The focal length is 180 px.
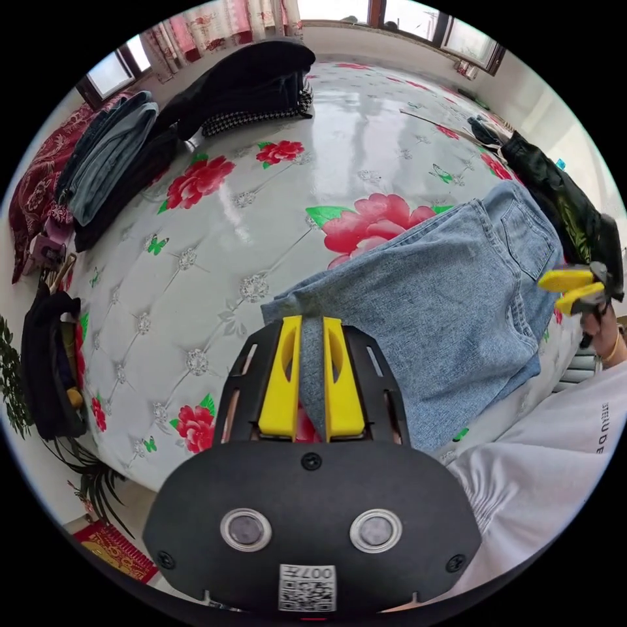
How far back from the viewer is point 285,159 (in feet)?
1.37

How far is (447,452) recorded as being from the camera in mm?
303

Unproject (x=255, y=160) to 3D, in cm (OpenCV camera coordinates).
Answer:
(-19.3, -49.7, 42.2)

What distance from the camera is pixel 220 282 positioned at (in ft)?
1.22

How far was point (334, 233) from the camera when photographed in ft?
1.23

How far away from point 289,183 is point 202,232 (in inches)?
10.35

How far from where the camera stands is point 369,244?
1.213ft

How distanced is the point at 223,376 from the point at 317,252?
33.2cm

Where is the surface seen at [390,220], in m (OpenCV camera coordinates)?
(0.176, -0.235, 0.376)

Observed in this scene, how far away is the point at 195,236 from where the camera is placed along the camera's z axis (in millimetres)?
390

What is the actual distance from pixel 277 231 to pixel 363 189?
0.25 metres

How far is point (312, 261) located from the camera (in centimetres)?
37.0

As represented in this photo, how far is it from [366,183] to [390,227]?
15.0 centimetres

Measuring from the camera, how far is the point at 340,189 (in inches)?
15.43

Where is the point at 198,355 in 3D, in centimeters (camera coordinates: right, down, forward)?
(-26.4, 8.1, 35.6)

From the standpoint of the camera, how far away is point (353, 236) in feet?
1.23

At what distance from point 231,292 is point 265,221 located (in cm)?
18.7

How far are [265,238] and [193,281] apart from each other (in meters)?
0.20
